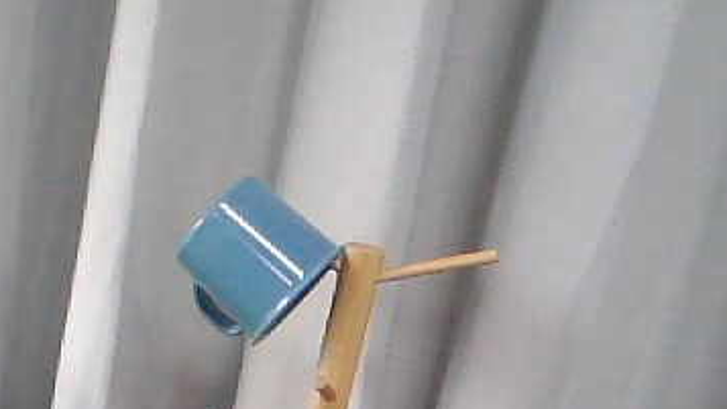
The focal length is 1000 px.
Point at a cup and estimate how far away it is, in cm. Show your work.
Position in the image: (253, 257)
Edges: (198, 222), (298, 302)
Apparent span = sqrt((298 - 198)^2 + (302 - 222)^2) = 128 px
True span: about 7.1 cm
Depth = focal length * true span / apparent span = 1000 * 7.1 / 128 = 55.5 cm
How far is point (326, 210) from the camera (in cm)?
65.0
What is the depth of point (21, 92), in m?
0.698
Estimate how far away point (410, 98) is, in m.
0.606
